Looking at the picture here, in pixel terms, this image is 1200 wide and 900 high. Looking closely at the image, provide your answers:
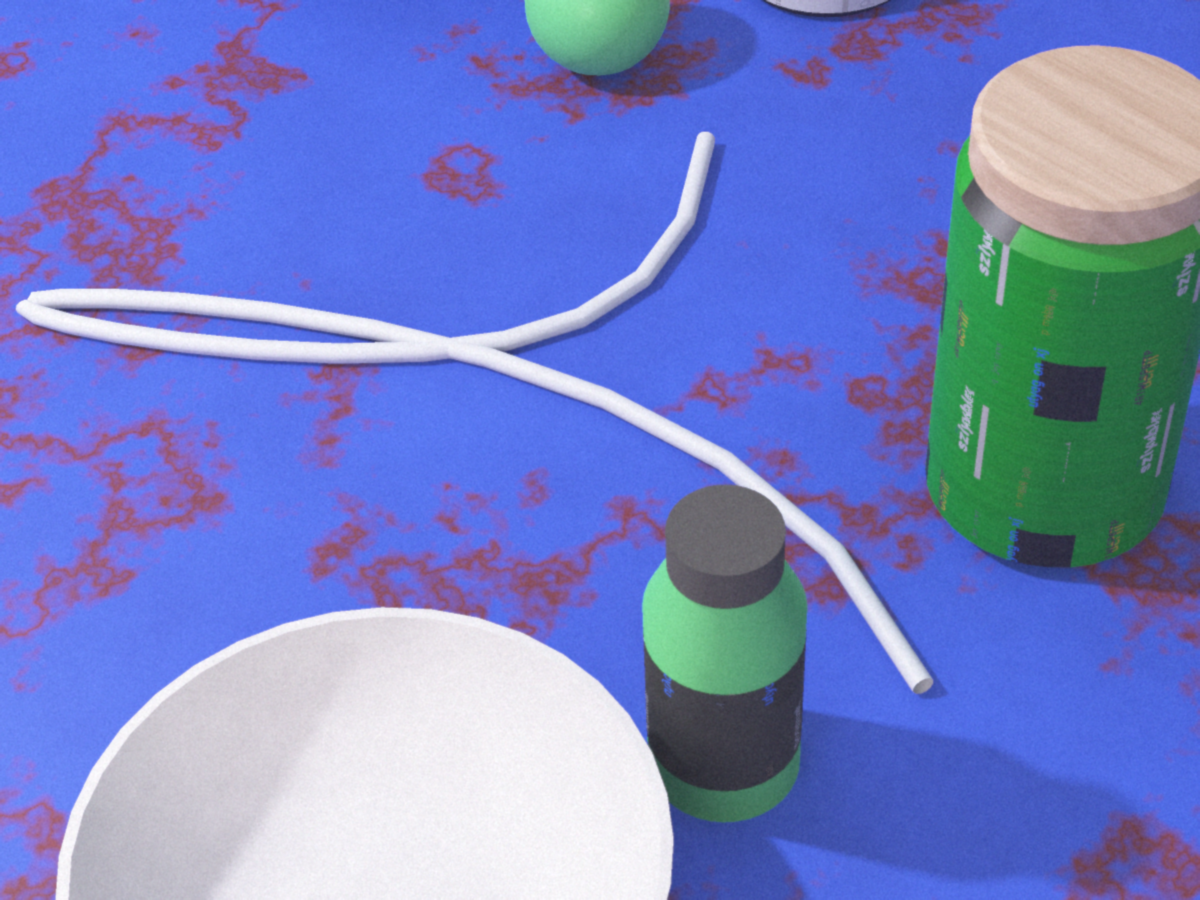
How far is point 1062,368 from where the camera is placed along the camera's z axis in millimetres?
615

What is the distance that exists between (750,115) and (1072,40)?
0.420ft

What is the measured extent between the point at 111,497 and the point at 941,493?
25.7 centimetres

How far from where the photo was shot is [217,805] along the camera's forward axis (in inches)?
24.25

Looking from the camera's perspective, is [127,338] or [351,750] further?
[127,338]

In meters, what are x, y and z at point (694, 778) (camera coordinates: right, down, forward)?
(0.025, 0.088, 0.614)

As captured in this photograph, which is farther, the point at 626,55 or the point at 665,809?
the point at 626,55

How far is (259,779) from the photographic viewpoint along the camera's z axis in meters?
0.62

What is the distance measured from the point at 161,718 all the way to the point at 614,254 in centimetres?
25.6

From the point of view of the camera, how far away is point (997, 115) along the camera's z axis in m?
0.60

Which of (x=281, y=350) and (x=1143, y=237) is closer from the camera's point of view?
(x=1143, y=237)

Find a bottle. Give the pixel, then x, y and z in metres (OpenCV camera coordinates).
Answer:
(725, 656), at (0.032, 0.052, 0.574)

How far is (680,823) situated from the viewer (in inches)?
24.66

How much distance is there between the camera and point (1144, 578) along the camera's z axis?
0.68 meters

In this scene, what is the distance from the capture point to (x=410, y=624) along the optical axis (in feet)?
2.04

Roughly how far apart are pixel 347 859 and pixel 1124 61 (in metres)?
0.30

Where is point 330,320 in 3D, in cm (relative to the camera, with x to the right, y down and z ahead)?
(-8.9, -4.3, 75.8)

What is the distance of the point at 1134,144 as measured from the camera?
59.1cm
